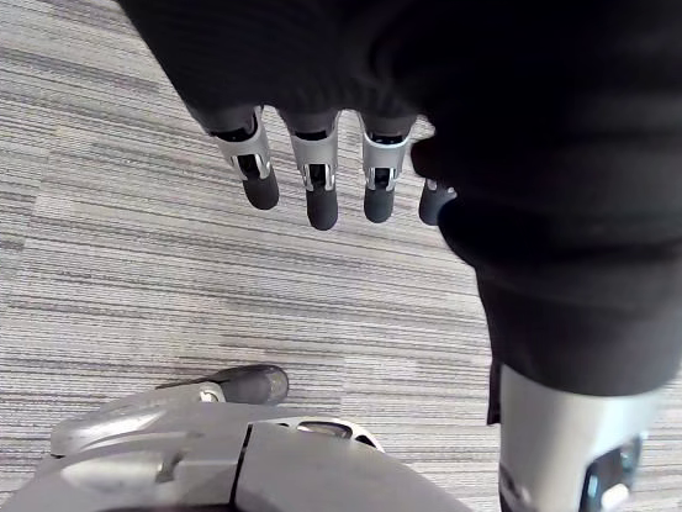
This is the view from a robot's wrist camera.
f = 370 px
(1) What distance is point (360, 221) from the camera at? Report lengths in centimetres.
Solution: 65.5 cm
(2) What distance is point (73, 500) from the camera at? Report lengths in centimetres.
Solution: 13.2 cm
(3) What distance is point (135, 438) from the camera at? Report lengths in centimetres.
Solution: 17.2 cm
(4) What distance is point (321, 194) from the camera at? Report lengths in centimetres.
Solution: 19.4 cm
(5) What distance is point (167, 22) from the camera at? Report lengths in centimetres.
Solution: 7.9 cm
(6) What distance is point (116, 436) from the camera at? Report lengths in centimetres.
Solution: 26.7 cm
